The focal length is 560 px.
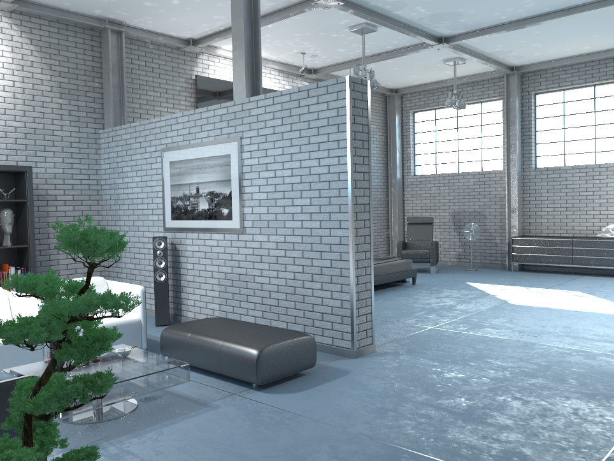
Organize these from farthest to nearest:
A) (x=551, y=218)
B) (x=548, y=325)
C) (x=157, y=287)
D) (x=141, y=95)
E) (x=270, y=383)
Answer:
(x=551, y=218) → (x=141, y=95) → (x=157, y=287) → (x=548, y=325) → (x=270, y=383)

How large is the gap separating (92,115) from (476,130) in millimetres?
7870

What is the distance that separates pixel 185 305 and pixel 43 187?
2576mm

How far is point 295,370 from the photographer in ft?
14.6

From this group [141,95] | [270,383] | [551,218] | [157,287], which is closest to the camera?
[270,383]

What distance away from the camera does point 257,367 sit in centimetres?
415

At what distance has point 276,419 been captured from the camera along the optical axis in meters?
3.64

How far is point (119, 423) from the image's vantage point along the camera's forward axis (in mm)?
3658

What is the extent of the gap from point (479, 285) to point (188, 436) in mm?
6792

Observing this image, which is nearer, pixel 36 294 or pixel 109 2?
pixel 36 294

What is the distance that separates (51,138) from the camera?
7508mm

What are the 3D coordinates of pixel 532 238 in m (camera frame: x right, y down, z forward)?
(4.27, 0.14, 10.64)

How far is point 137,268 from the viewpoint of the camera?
7467 millimetres

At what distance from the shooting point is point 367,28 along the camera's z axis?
8.25 meters

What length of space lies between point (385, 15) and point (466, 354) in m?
4.96

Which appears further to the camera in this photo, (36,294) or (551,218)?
(551,218)

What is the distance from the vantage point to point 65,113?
764 cm

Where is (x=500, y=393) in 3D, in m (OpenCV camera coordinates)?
(1.38, 1.16, 4.04)

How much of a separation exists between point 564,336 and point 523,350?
2.56ft

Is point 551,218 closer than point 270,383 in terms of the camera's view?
No

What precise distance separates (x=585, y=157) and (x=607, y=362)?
6974 mm

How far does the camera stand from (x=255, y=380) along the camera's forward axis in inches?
164

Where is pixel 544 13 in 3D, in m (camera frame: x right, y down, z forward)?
(3.34, -3.04, 7.88)
